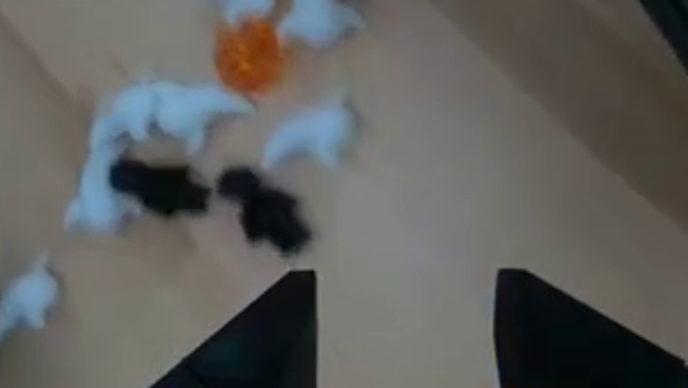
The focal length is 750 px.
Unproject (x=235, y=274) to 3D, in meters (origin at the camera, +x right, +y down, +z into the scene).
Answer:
(-0.036, 0.026, 0.249)

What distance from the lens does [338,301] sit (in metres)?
0.237

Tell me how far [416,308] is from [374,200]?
3.5cm

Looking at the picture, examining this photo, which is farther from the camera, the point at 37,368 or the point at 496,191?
the point at 37,368

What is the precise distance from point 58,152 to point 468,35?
152mm

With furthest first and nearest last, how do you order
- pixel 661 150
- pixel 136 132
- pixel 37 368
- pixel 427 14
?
pixel 37 368
pixel 136 132
pixel 427 14
pixel 661 150

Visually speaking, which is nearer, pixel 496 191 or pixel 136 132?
pixel 496 191

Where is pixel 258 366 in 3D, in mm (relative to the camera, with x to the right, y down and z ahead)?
(-9, 17, 75)

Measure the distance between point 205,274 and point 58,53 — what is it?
0.099 m

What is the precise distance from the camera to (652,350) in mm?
79

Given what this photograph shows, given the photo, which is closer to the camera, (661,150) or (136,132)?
(661,150)

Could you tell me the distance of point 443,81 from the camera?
0.226 m

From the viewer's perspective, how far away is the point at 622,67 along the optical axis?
0.210 meters

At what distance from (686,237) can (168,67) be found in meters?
0.171

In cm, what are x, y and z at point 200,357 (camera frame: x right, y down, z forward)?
(-1.5, 1.7, 7.7)

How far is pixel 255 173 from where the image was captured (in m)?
0.245

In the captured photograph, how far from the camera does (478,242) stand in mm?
223

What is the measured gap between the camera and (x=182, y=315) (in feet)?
0.837

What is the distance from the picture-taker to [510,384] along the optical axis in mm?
101

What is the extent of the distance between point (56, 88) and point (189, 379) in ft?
0.743

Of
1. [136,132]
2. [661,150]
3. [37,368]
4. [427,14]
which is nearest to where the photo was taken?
[661,150]

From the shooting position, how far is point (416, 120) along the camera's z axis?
229 millimetres

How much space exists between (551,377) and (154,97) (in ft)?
0.625
